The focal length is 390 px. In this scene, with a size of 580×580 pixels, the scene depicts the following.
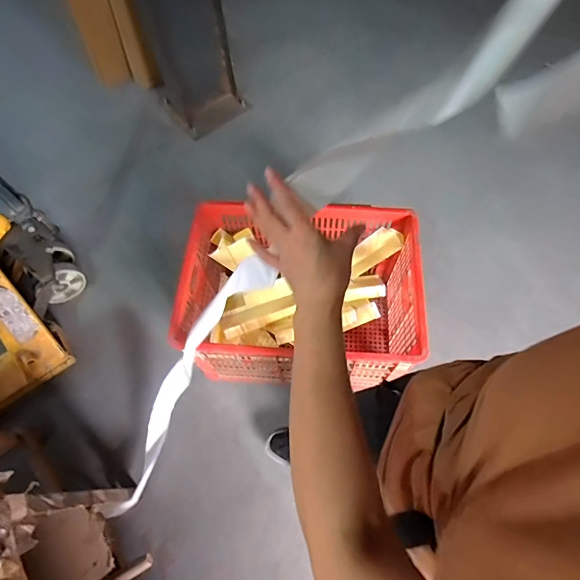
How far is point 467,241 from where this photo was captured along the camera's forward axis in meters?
1.559

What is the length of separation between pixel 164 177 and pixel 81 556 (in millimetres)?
1369

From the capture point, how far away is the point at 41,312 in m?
1.410

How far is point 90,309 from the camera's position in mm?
1467

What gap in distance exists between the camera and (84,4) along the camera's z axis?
1525mm

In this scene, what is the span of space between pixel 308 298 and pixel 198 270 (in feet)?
2.792

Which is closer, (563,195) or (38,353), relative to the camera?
(38,353)

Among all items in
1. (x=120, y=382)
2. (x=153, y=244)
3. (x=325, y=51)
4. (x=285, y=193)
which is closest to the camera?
(x=285, y=193)

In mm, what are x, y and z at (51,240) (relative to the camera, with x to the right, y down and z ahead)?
(-803, -166, 1312)

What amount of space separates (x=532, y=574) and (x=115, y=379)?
147.2 centimetres

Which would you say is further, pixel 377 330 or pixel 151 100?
pixel 151 100

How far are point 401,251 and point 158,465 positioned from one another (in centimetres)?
103.4

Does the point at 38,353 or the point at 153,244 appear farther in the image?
the point at 153,244

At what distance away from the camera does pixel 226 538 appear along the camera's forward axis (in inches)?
46.74

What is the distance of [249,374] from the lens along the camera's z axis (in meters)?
1.284

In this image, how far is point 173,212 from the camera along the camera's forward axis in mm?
1693

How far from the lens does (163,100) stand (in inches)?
73.23

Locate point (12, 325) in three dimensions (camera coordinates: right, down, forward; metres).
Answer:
(-0.892, 0.113, 1.249)

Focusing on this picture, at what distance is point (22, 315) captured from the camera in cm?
125.5

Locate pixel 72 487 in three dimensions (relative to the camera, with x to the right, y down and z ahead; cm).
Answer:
(-66.8, 60.7, 119.4)

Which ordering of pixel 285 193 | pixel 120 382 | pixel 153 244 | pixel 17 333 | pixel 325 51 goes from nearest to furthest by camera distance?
pixel 285 193, pixel 17 333, pixel 120 382, pixel 153 244, pixel 325 51

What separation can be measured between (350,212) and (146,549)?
3.826ft

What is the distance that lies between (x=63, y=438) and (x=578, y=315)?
1.905m
